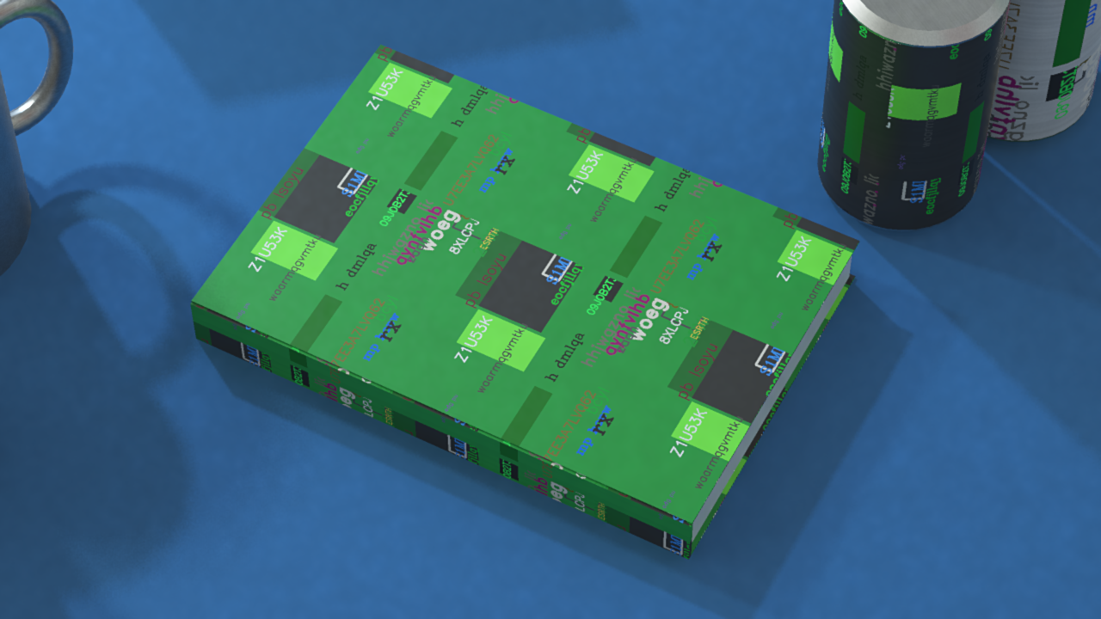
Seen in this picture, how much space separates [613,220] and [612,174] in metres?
0.023

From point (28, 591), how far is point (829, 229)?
0.339m

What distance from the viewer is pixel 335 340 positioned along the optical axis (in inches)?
47.24

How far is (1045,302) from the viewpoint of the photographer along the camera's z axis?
1239 millimetres

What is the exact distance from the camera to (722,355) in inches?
47.04

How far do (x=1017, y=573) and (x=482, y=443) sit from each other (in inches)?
8.09

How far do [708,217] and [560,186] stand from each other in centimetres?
6.0

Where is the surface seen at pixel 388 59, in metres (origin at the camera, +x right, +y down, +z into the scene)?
(-0.066, -0.102, 1.282)

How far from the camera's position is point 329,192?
1242 mm

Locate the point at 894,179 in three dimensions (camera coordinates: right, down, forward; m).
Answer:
(0.135, -0.051, 1.228)

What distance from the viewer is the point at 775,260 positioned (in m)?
1.221

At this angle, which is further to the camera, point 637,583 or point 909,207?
point 909,207

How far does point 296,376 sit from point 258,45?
6.87 inches

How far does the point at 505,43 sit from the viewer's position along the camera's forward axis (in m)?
1.319

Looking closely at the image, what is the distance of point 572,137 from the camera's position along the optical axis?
1.257 m

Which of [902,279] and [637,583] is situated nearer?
[637,583]

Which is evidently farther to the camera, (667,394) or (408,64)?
(408,64)

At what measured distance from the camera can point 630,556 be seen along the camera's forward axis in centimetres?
117.1

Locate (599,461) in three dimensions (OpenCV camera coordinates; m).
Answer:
(0.018, 0.057, 1.167)

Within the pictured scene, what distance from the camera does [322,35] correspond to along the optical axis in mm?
1322
